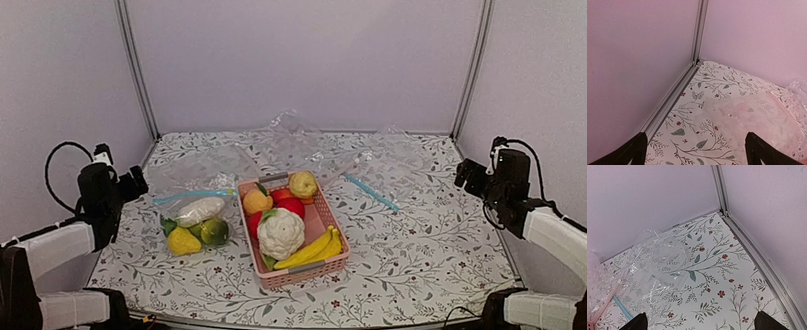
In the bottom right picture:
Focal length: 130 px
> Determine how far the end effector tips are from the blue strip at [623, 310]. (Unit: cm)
32.7
